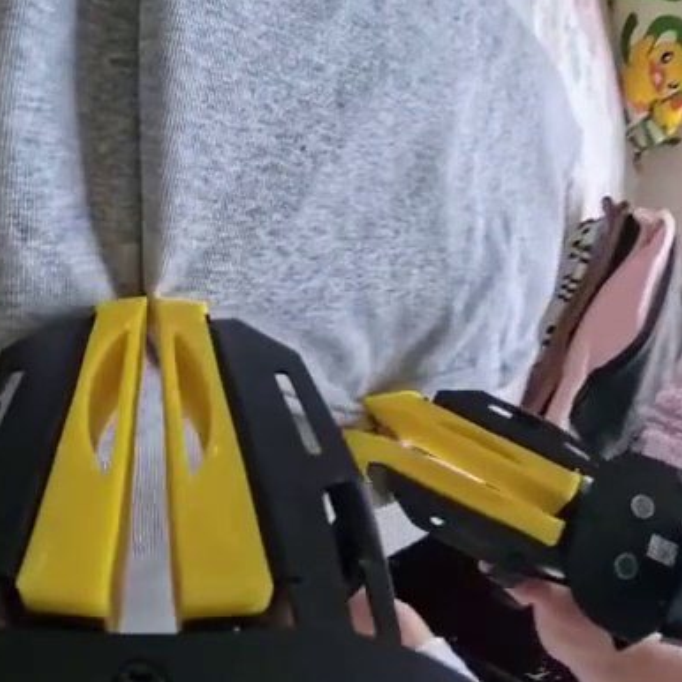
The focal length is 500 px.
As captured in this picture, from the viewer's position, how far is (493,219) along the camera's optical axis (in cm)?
36.0

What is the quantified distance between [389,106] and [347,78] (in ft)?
0.11

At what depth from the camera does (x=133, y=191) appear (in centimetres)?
16.2

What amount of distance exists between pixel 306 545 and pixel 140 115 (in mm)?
152

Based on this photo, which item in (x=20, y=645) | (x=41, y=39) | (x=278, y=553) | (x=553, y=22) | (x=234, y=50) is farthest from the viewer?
(x=553, y=22)

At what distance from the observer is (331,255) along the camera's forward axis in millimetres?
239

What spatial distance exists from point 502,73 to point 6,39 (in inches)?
13.49

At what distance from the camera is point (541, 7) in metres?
0.56

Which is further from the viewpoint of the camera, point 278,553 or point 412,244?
point 412,244

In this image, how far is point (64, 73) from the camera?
5.30 inches

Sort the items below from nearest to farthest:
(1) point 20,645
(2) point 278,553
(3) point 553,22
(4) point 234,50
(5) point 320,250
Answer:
(1) point 20,645 → (2) point 278,553 → (4) point 234,50 → (5) point 320,250 → (3) point 553,22

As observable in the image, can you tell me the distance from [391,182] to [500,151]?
15.2 cm

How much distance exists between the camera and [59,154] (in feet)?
0.45

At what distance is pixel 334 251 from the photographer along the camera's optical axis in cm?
24.0

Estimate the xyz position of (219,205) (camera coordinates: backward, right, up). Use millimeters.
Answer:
(-182, -45, 52)

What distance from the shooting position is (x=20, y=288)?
13.2cm

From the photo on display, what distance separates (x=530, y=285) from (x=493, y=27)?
0.22 metres

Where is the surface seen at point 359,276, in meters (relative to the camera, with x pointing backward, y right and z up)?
(-0.257, 0.010, 0.032)

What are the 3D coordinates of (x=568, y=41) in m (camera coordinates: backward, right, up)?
(-0.682, 0.393, 0.436)

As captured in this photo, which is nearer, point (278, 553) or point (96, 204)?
point (278, 553)

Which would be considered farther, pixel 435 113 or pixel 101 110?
pixel 435 113

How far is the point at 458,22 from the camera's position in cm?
28.5

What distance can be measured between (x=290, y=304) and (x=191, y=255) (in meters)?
0.07
